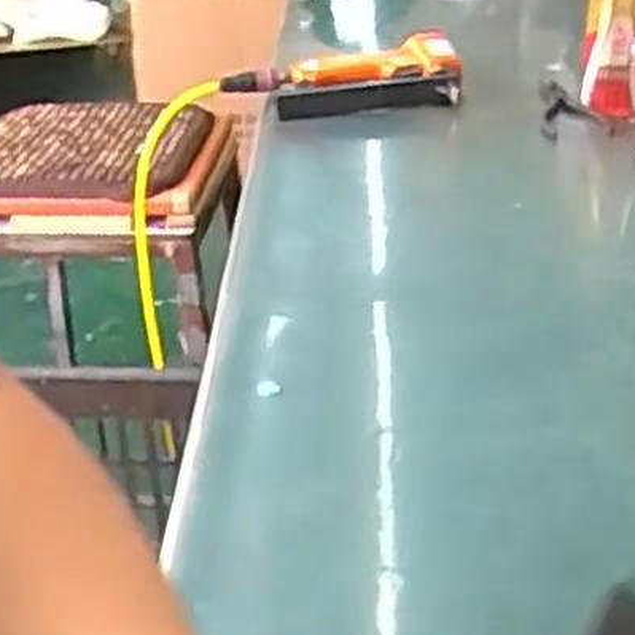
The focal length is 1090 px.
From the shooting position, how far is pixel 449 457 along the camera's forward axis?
0.577m

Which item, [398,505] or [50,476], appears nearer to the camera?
[50,476]

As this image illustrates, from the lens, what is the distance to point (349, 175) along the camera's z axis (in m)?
0.924

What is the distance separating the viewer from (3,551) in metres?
0.330

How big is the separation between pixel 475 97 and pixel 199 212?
1.976 ft

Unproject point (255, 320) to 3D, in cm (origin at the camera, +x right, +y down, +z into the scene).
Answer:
(-4.2, 0.2, 73.0)

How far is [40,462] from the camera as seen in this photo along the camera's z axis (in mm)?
356

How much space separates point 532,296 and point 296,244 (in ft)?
0.609

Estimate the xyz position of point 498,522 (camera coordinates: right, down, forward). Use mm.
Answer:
(87, 98, 534)

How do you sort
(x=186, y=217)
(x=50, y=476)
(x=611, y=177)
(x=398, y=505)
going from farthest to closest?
(x=186, y=217), (x=611, y=177), (x=398, y=505), (x=50, y=476)

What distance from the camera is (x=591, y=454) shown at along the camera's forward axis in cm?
58.1

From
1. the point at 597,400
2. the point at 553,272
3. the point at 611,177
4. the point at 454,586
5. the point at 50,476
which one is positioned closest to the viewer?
the point at 50,476

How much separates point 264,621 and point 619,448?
8.35 inches

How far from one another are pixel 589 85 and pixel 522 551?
57.9 cm

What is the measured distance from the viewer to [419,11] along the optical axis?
5.017 feet

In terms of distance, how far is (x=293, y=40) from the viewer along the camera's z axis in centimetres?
141.7

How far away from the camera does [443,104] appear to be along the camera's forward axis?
1050mm

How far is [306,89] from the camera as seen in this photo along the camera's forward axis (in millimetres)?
1075

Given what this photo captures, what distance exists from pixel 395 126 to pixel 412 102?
0.030m

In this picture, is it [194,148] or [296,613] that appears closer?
[296,613]

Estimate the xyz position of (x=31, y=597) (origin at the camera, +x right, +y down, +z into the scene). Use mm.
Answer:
(-83, 80, 321)

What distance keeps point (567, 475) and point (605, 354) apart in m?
0.122
